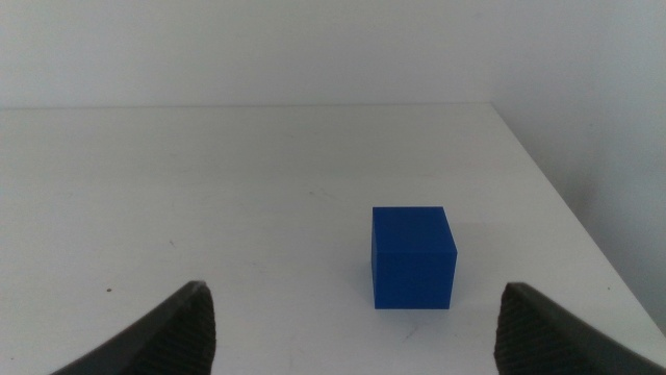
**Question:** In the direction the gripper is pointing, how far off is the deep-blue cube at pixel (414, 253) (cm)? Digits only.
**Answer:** 16.2

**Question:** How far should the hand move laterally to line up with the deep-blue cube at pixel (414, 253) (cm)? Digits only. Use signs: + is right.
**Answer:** 4.5

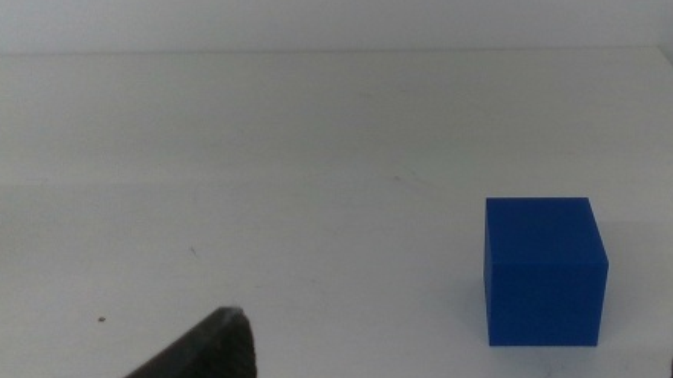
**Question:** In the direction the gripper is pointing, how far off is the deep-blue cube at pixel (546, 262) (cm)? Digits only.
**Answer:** 16.4

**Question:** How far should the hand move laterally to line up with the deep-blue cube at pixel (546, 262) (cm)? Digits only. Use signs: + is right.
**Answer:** 4.4

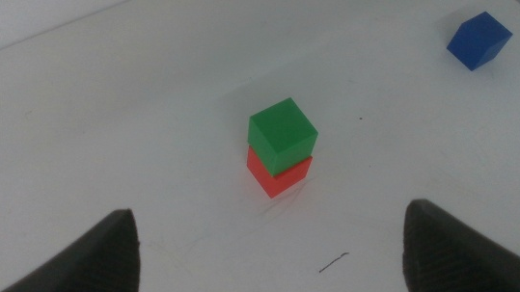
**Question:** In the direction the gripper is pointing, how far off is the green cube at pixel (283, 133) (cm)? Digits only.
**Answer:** 28.7

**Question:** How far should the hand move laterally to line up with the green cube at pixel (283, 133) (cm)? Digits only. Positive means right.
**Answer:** 1.8

